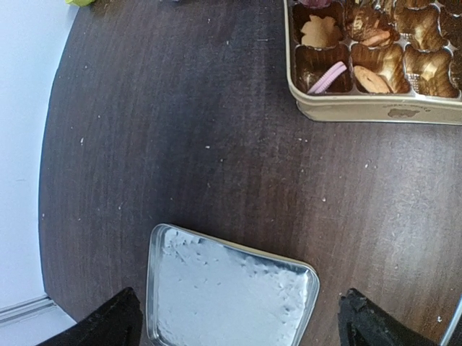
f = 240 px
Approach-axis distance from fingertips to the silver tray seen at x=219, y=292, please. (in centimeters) 10.7
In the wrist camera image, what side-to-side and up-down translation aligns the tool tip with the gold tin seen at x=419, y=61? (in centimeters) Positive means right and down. (13.8, -11.4)
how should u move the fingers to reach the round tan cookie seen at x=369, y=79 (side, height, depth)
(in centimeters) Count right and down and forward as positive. (9.9, -9.3, 11.3)
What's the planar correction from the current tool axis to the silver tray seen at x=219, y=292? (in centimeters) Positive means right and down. (-2.2, 12.1)
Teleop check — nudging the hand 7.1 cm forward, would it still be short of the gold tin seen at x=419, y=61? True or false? true
